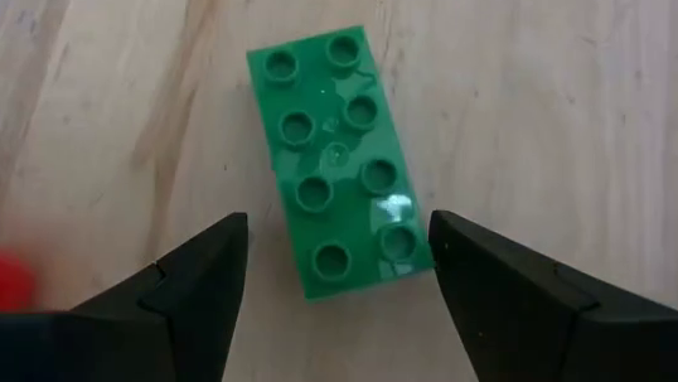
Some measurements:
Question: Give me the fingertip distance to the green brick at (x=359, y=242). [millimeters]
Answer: approx 15 millimeters

